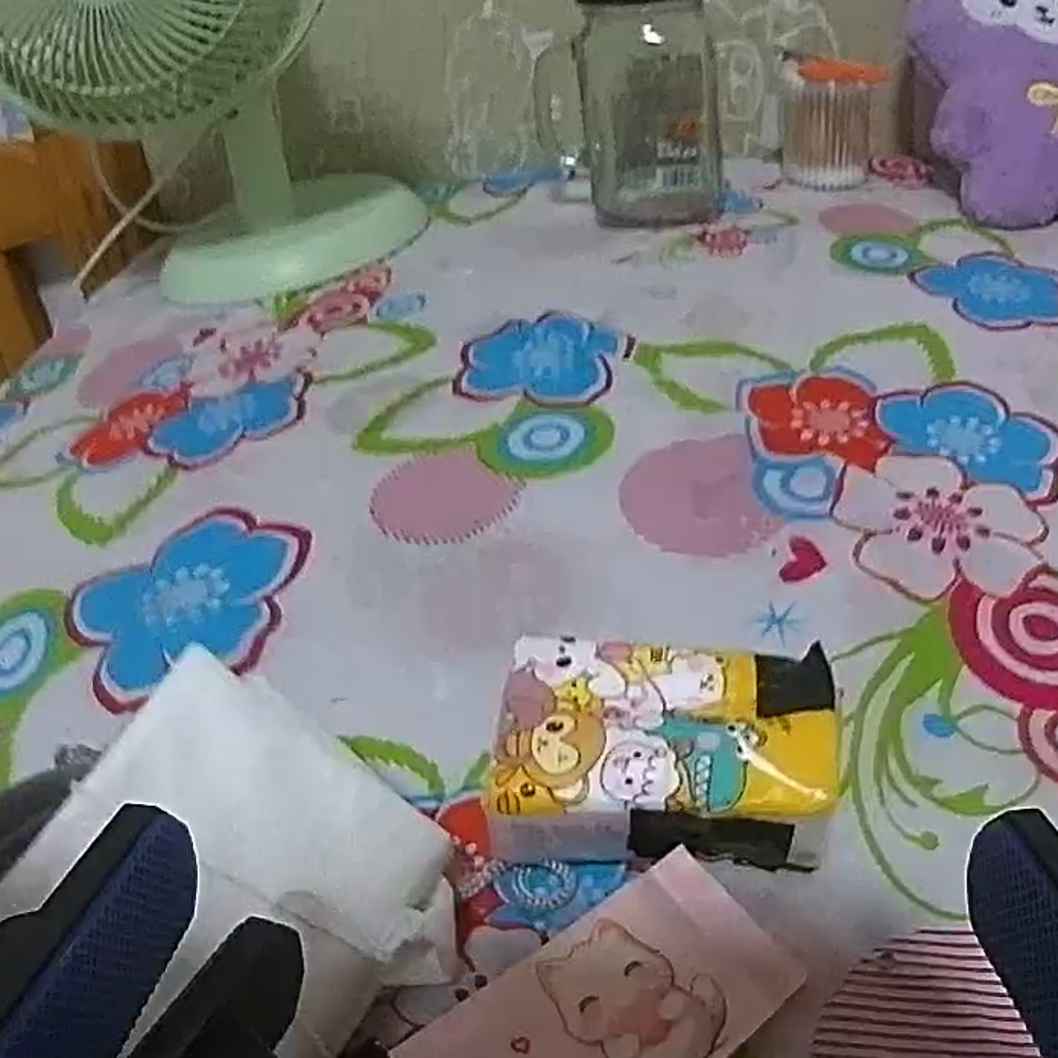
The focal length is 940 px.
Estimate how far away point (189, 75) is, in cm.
38.7
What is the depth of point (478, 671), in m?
0.249
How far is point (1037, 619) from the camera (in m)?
0.238
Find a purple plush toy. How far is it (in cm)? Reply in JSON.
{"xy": [1038, 128], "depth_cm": 43.6}
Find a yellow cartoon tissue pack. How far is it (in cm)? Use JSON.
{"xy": [625, 745], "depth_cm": 18.8}
